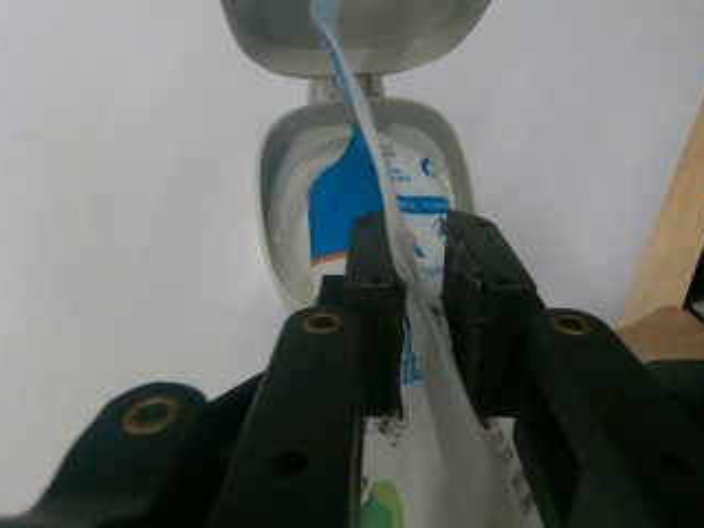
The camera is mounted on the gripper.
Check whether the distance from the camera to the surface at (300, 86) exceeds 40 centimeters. No
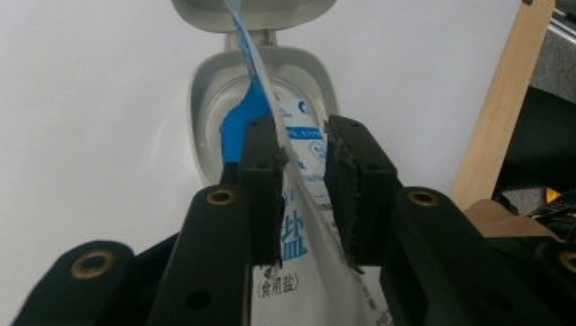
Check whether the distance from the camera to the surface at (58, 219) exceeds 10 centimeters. Yes
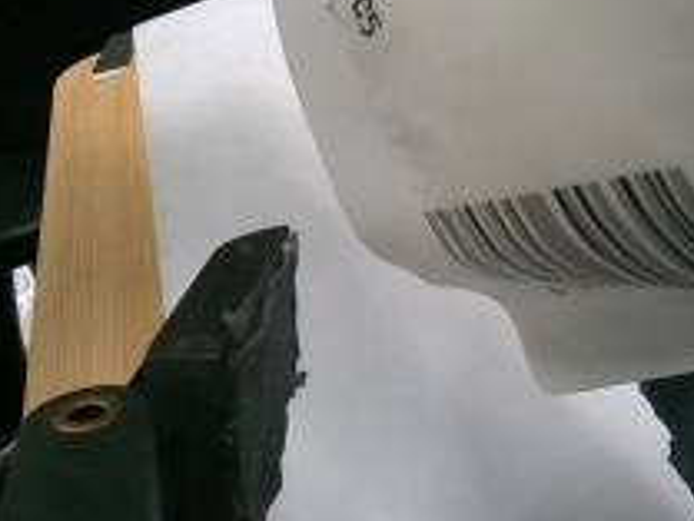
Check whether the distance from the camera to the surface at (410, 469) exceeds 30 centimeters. No
